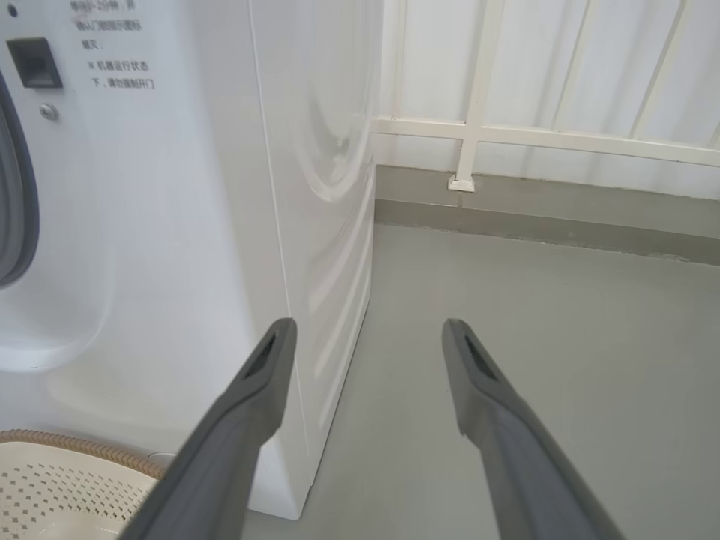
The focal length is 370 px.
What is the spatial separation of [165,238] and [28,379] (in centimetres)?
26.5

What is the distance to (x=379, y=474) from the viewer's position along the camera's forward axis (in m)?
0.46

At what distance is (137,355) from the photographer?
254 millimetres

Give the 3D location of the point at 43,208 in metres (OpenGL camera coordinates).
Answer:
(-0.193, 0.037, -0.216)

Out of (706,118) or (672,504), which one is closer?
(672,504)

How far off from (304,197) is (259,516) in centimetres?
36.8

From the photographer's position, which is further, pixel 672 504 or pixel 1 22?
pixel 672 504

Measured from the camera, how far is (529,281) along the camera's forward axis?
2.499 ft

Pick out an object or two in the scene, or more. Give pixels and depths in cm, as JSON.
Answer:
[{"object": "white railing", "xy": [553, 142], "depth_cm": 87.3}]

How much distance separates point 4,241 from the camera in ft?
0.77

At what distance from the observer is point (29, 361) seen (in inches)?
12.19

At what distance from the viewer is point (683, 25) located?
73.8 cm

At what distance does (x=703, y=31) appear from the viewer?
0.75 m

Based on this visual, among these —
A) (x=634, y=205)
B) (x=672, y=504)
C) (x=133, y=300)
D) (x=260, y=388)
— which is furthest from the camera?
(x=634, y=205)

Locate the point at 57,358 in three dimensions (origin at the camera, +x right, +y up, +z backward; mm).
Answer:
(-250, -73, -294)

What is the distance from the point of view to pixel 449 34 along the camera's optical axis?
2.679ft

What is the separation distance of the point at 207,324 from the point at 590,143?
3.148 feet

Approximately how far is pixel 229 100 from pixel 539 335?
2.095 ft
